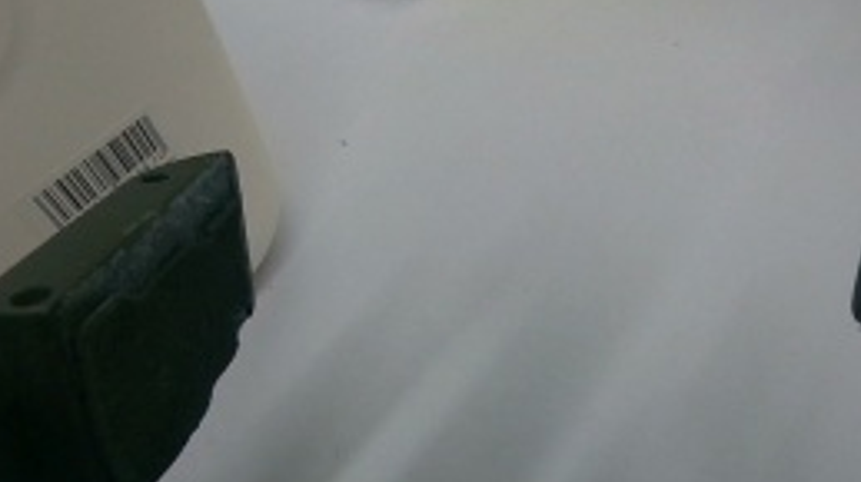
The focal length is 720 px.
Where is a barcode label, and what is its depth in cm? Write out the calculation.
Location: (131, 154)
Edges: (40, 211), (157, 135)
Size in the image = √((157 - 40)² + (211 - 135)²) = 140 px
Physical size ≈ 2.4 cm
Depth = focal length × physical size / size in the image = 720 × 2.4 / 140 = 12.3 cm
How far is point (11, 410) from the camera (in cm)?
6.5
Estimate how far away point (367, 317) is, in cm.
17.4
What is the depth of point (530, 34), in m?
0.25
